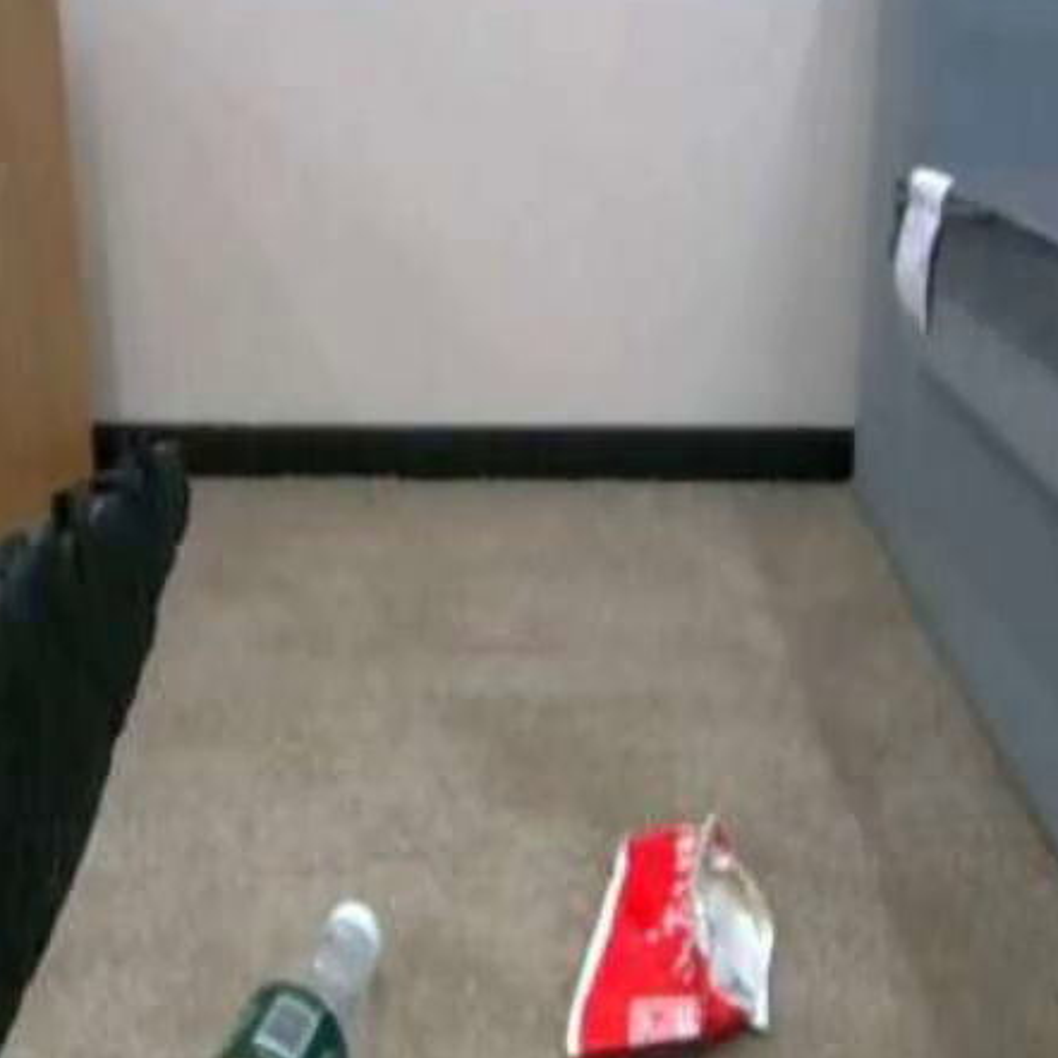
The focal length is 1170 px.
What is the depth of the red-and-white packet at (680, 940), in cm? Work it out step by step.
True size ~ 10.8 cm
Opposite edges: (590, 940), (774, 940)
Apparent size = 774 - 590 = 184 px
Distance = focal length * true size / apparent size = 1170 * 10.8 / 184 = 68.7 cm
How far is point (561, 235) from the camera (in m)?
1.275
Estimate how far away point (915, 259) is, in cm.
96.1
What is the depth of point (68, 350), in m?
1.154
